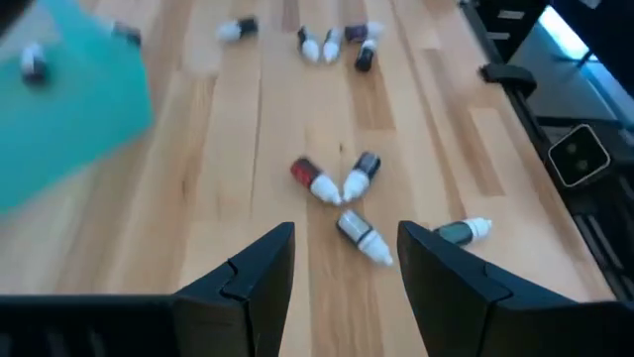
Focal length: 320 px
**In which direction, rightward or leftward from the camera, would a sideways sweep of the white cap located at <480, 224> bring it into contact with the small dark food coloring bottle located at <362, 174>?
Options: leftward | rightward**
leftward

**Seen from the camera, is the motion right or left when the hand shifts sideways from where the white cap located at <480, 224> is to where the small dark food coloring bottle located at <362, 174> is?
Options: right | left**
left

